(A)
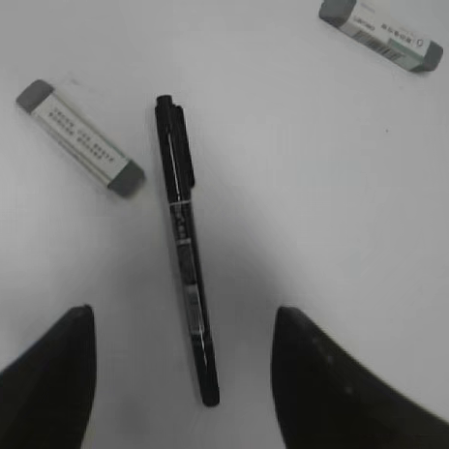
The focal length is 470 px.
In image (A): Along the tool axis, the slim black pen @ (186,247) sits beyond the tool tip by 3.6 inches.
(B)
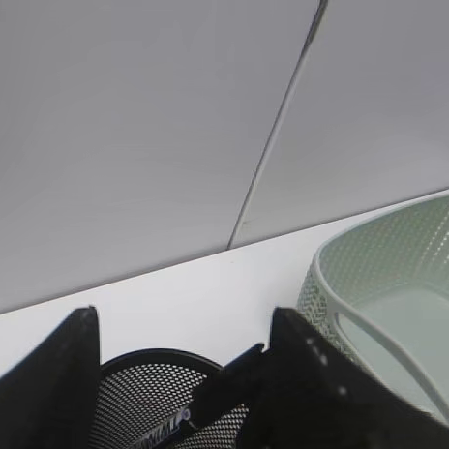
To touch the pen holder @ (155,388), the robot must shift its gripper 0.4 inches left, 2.4 inches down and 2.3 inches forward.
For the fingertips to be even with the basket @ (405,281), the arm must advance 10.0 inches.
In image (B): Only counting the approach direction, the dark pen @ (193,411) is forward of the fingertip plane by 1.9 inches.
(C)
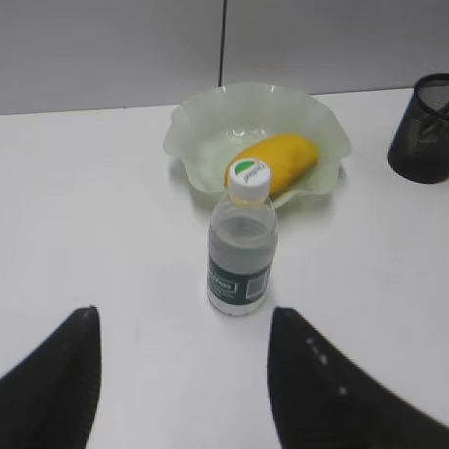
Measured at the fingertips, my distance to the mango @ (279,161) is 17.3 inches.
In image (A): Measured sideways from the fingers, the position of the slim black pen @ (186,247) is 0.1 inches right.
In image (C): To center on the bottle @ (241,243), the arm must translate right.
